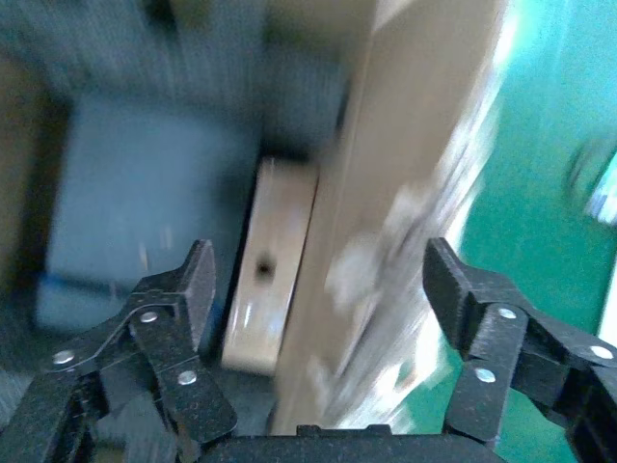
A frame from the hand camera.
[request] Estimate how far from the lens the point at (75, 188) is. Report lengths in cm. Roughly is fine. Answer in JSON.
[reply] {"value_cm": 39}
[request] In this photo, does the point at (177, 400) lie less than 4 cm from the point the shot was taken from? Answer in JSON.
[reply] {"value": false}
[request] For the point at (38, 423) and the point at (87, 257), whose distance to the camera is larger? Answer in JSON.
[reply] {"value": "point at (87, 257)"}
